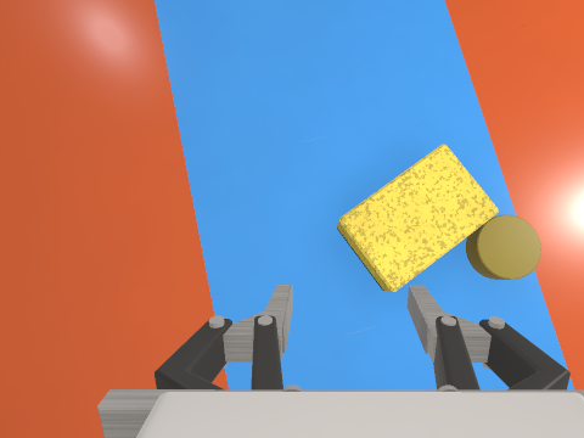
The picture puts the sponge at a depth of 26.2cm.
The lateral offset of the cylinder from the gripper fingertips is 12.3cm to the right.
The left/right gap between the gripper fingers and the sponge measures 5.5cm to the right.
To point right at the surface at (303, 61), the image-frame shift for the gripper is up.
